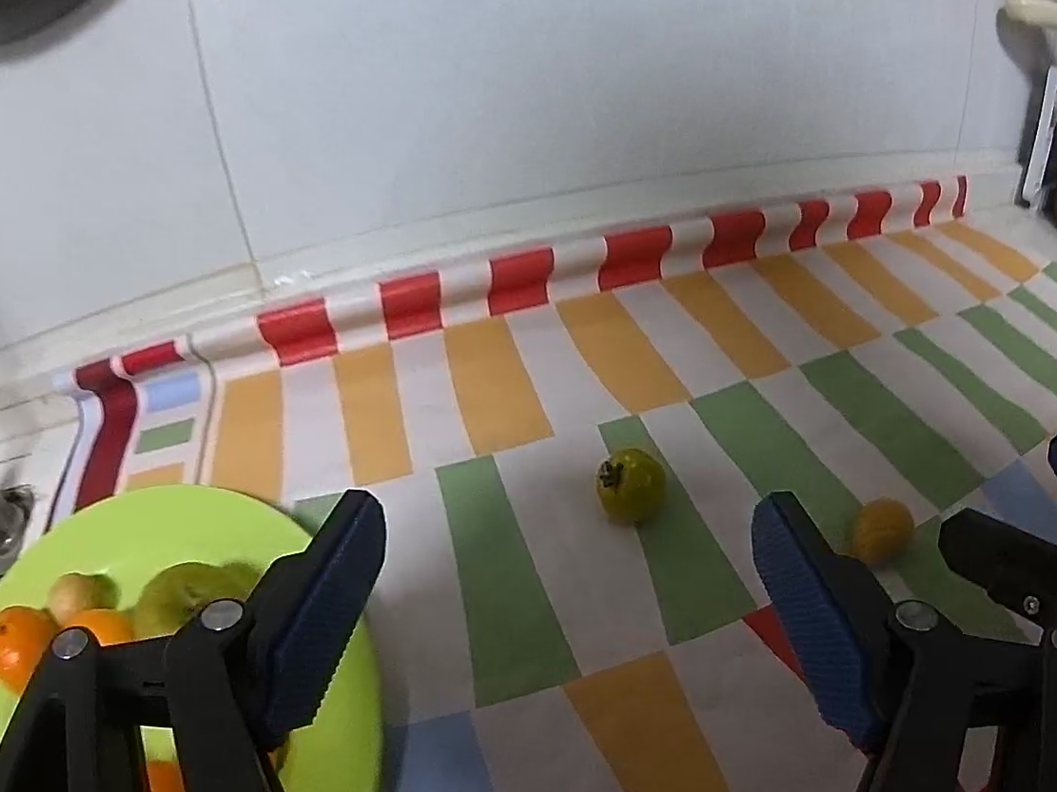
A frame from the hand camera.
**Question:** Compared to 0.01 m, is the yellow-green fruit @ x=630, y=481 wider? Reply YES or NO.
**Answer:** YES

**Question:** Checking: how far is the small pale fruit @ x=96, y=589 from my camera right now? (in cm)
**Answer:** 17.5 cm

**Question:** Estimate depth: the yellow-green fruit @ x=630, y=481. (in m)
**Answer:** 0.220 m

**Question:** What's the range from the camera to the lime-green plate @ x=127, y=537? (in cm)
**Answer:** 20.2 cm

